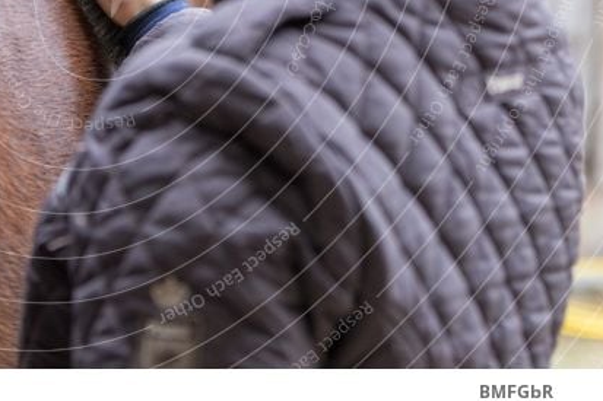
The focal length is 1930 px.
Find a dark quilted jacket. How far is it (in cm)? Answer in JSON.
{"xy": [327, 155], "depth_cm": 145.3}
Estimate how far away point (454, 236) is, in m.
1.556
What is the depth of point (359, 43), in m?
1.514
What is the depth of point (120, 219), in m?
1.467
